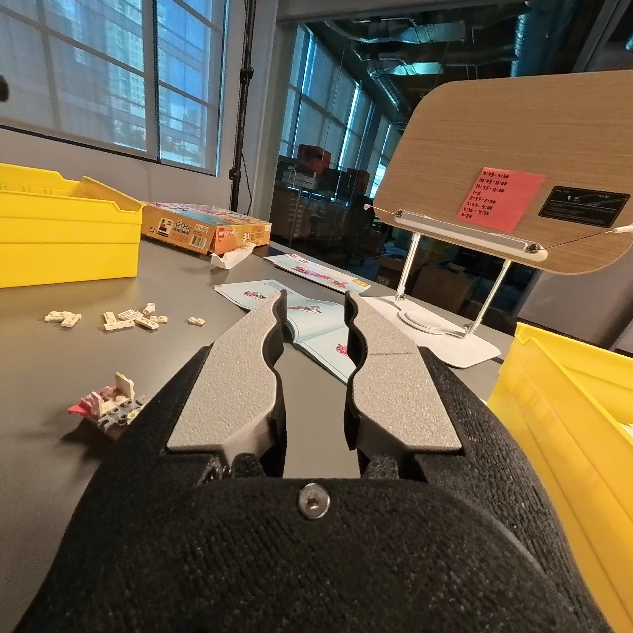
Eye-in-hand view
Tell me if the wooden stand at (513, 164) is beyond 54 centimetres from the camera. (yes/no)
Answer: no
What is the distance between the camera and the toy box at (205, 229)? Roughly is fine. Say it as you would aloud.
Answer: fifty-two centimetres
Guess how far the bench at (103, 359) is from the lens. Roughly is fine. Say it as you would aloud.
Answer: twenty-three centimetres
Would you say the open booklet at (318, 328) or the surface at (137, 87) is farther from the camera?
Answer: the surface at (137, 87)
How do the surface at (61, 628) and the surface at (235, 125) compare, which is closer to the camera?
Answer: the surface at (61, 628)
